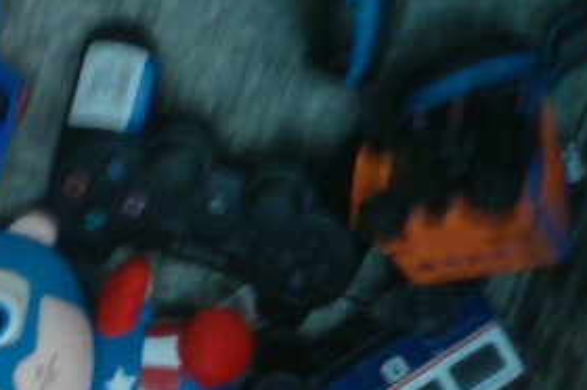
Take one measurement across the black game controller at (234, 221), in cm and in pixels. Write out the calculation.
Actual span ~ 13.1 cm
Edge pixels: (56, 167), (358, 260)
Span in the image = sqrt((358 - 56)**2 + (260 - 167)**2) = 316 px
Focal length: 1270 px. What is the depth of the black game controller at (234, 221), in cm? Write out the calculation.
Depth = focal length * actual span / span in the image = 1270 * 13.1 / 316 = 52.6 cm
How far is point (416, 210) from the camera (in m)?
0.501
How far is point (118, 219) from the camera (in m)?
0.531
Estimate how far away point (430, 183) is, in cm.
50.4
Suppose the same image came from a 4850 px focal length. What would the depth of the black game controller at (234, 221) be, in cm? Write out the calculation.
Depth = focal length * actual span / span in the image = 4850 * 13.1 / 316 = 201.1 cm
